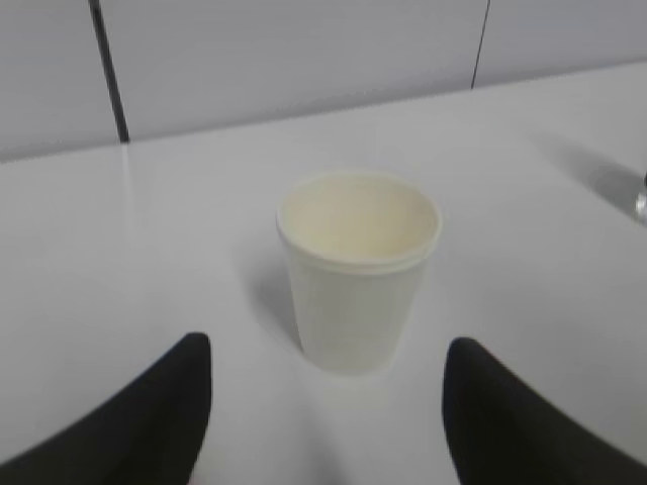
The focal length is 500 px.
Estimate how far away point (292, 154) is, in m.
0.43
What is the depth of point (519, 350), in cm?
25.4
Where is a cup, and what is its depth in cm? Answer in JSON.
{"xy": [358, 269], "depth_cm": 18.7}
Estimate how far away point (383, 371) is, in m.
0.24
